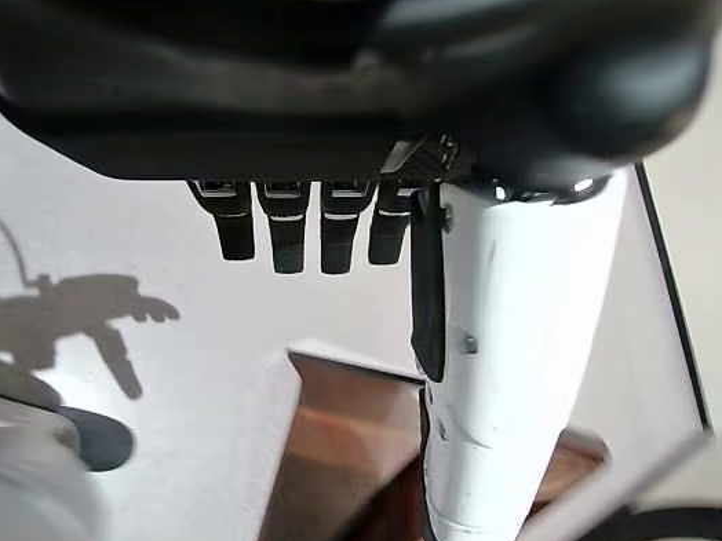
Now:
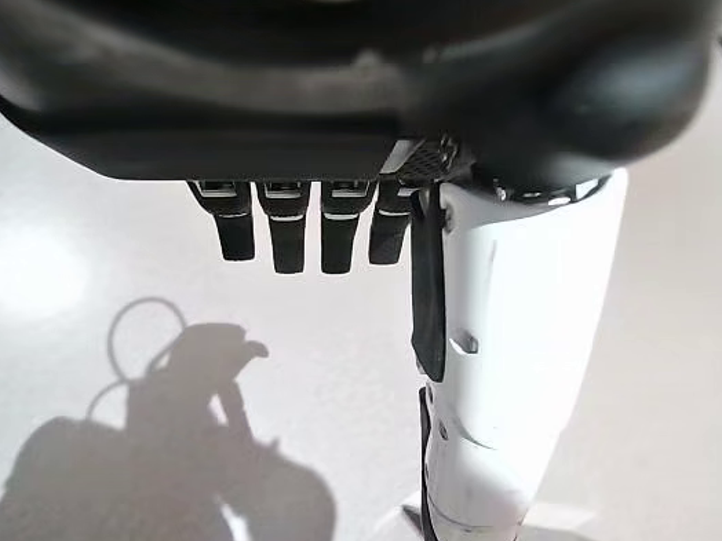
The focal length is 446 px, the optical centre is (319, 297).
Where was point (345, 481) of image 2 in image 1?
[218, 322]
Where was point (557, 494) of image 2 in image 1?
[388, 353]
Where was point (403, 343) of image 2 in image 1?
hidden
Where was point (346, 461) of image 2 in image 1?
[220, 306]
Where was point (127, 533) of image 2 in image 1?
[2, 339]
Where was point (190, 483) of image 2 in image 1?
[69, 305]
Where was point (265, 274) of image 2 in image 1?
hidden
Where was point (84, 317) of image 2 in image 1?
out of view
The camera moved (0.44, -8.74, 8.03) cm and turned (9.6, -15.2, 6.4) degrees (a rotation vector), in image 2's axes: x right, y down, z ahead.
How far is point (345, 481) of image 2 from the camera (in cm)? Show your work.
Match in image 1: (218, 322)
Lens distortion: small
Corrected for the turn = (218, 322) rotated by (-9.6, 15.2, -6.4) degrees = (345, 402)
Disparity in y = 402 − 481 = -79 px
Pixels from centre = 402 − 297 = 105 px
Depth = (focal length × move down − pixels from centre × move ahead) ÷ disparity = (446 × (-8.74) − 105 × 8.03) ÷ (-79) = (-3898.04 − 843.15) ÷ (-79) = -4741.19 ÷ (-79) = 60.0 cm
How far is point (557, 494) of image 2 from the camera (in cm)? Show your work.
Match in image 1: (388, 353)
Lens distortion: small
Corrected for the turn = (388, 353) rotated by (-9.6, 15.2, -6.4) degrees = (534, 424)
Disparity in y = 424 − 494 = -70 px
Pixels from centre = 424 − 297 = 127 px
Depth = (focal length × move down − pixels from centre × move ahead) ÷ disparity = (446 × (-8.74) − 127 × 8.03) ÷ (-70) = (-3898.04 − 1019.81) ÷ (-70) = -4917.85 ÷ (-70) = 70.3 cm
